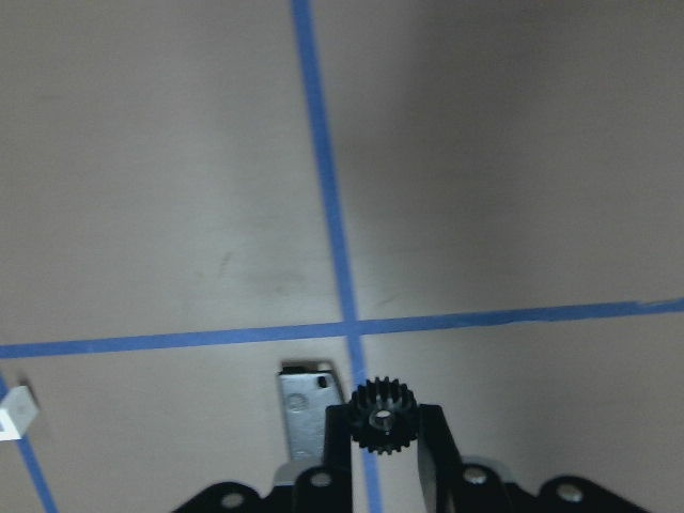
how far away is the spot at pixel <532, 301> from the camera in this shot
[m] Digits only.
0.302
need distance the spot at pixel <100, 402> to the spot at pixel <592, 400>
[m] Digits only.
0.327
Looking at this photo, what's the depth of the spot at pixel <462, 30> in m? Digits only.
0.252
Give the depth of the spot at pixel <255, 220> relative to the camera. [m] Digits only.
0.289
Which of the spot at pixel <100, 402> and the spot at pixel <600, 61> is at the greater distance from the camera?
spot at pixel <100, 402>
depth of the spot at pixel <592, 400>
[m] Digits only.
0.325
